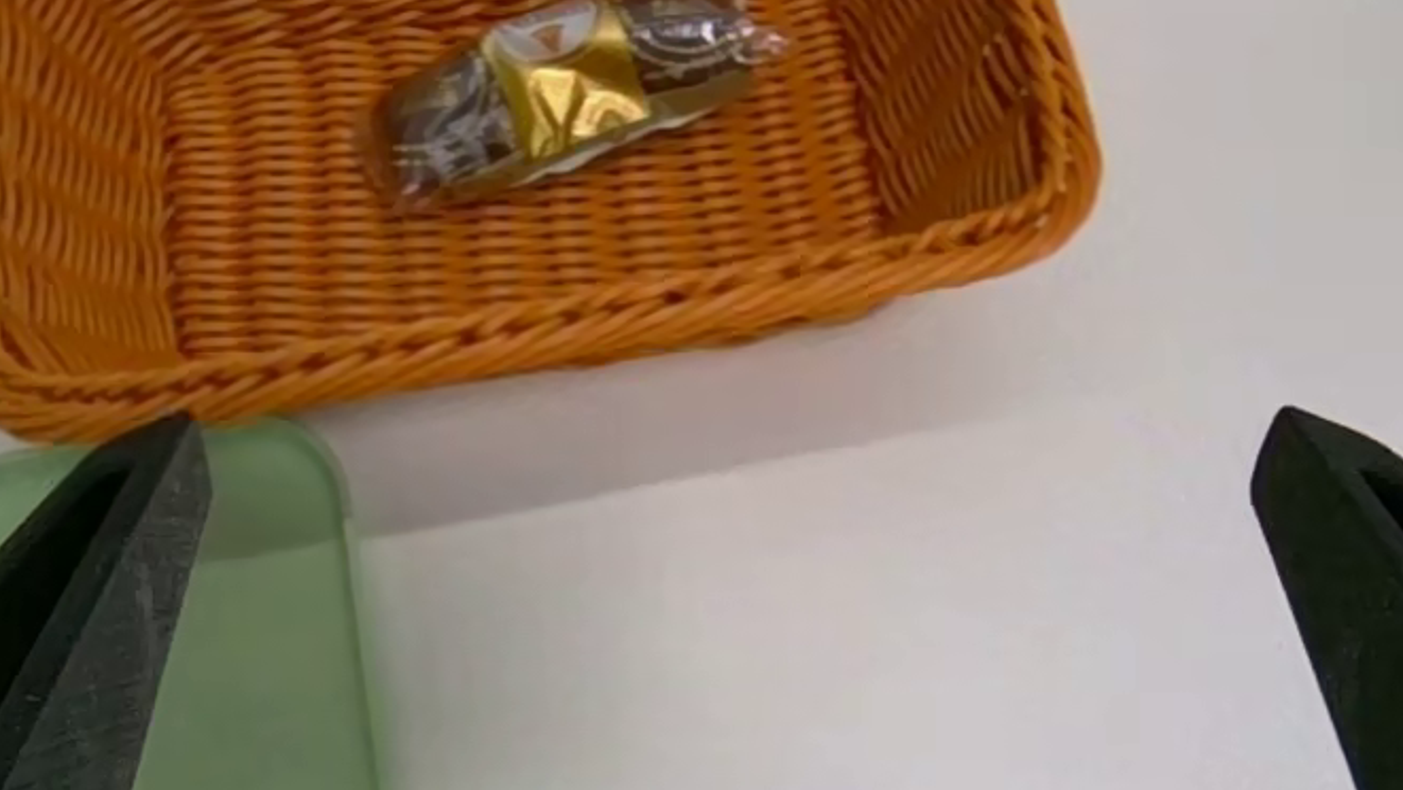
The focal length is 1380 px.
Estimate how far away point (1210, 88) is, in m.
0.462
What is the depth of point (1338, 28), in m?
0.469
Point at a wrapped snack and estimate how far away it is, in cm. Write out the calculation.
Pixel: (567, 90)
Edge pixels: (383, 148), (758, 23)
Span in pixels = √((758 - 383)² + (148 - 23)²) = 395 px
Actual span ≈ 12.0 cm
Distance = focal length · actual span / span in pixels = 1380 · 12.0 / 395 = 41.9 cm
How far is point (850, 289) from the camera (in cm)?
34.1
